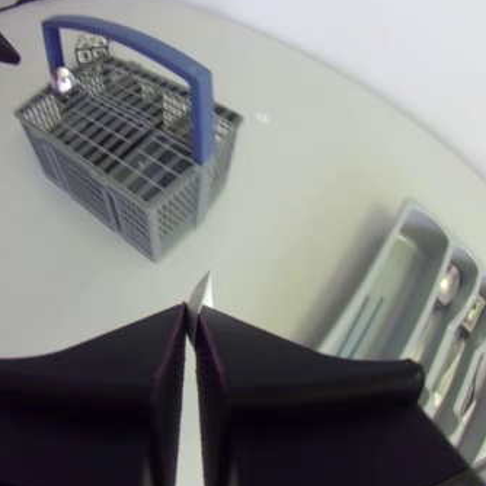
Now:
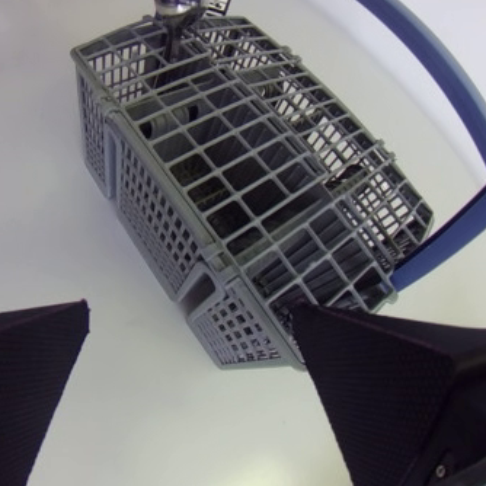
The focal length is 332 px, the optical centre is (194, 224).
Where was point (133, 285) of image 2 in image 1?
[88, 231]
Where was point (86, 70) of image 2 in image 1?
[25, 120]
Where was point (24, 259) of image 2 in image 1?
[23, 241]
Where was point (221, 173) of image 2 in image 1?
[92, 142]
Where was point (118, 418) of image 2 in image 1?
[98, 310]
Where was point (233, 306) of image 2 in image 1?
[120, 202]
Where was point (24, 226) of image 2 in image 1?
[18, 223]
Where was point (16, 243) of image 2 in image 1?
[16, 234]
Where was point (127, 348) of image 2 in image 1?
[93, 267]
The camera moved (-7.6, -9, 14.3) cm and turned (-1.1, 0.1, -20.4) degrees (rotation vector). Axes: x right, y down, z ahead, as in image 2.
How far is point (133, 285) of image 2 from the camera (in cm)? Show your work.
In image 1: (88, 231)
Lens distortion: small
With the camera's turn undone = (88, 231) rotated by (1.1, -0.1, 20.4) degrees = (93, 187)
Parallax in y = 187 − 285 = -98 px
Pixels from centre = 187 − 224 = -37 px
Depth = (focal length × move down − pixels from centre × move ahead) / parallax = (332 × (-9) − (-37) × 14.3) / (-98) = (-2988 − (-529.1)) / (-98) = -2458.9 / (-98) = 25.1 cm
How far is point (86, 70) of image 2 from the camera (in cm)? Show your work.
In image 1: (25, 120)
Lens distortion: too large to triangulate
Depth ≈ 17.2 cm
